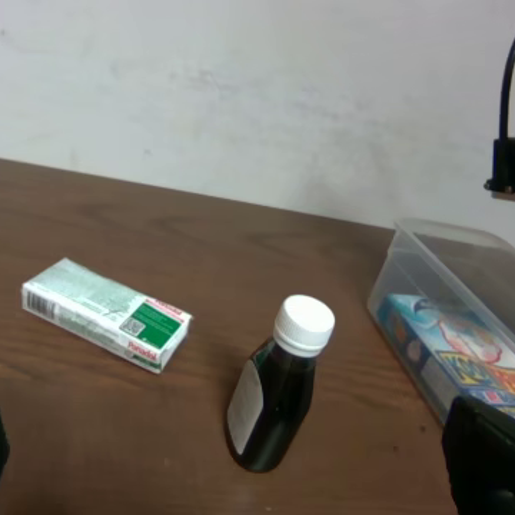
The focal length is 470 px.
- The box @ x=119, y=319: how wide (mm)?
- about 49mm
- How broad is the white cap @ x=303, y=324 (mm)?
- about 28mm
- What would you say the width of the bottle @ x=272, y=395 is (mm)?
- about 42mm
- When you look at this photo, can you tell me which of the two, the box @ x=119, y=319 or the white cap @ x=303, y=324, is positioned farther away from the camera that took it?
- the box
